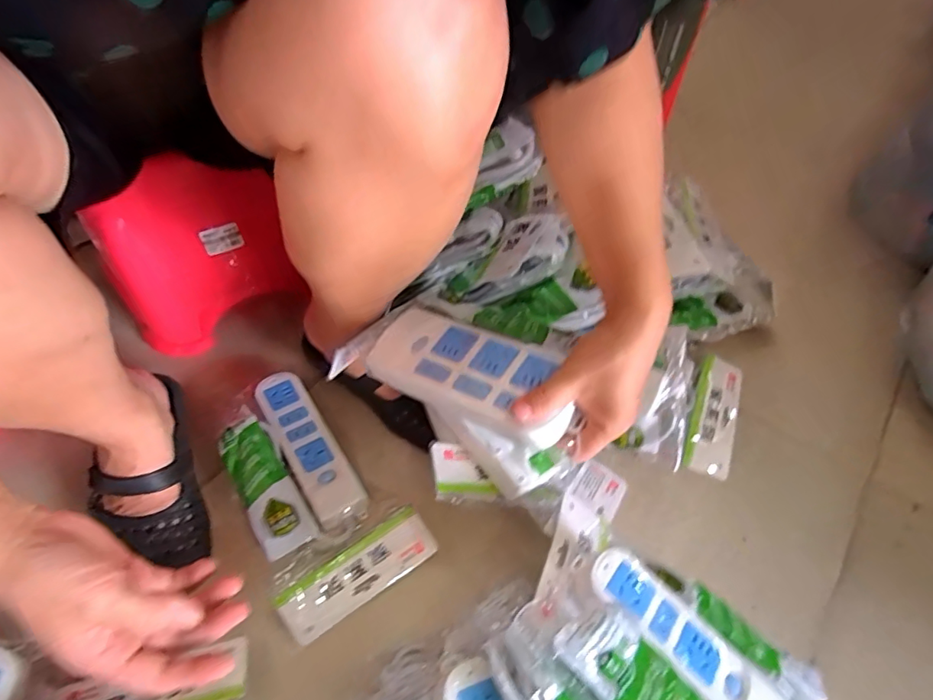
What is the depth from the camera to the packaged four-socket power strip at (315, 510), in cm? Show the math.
Edge pixels: (235, 408), (372, 600)
Physical size across the line of sight ≈ 25.0 cm
Size in the image = √((372 - 235)² + (600 - 408)²) = 236 px
Focal length ≈ 510 px
Depth = focal length · physical size / size in the image = 510 · 25.0 / 236 = 54.0 cm
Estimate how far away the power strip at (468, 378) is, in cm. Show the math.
Edge pixels: (378, 334), (574, 411)
Physical size across the line of sight ≈ 17.9 cm
Size in the image = √((574 - 378)² + (411 - 334)²) = 211 px
Depth = focal length · physical size / size in the image = 510 · 17.9 / 211 = 43.3 cm
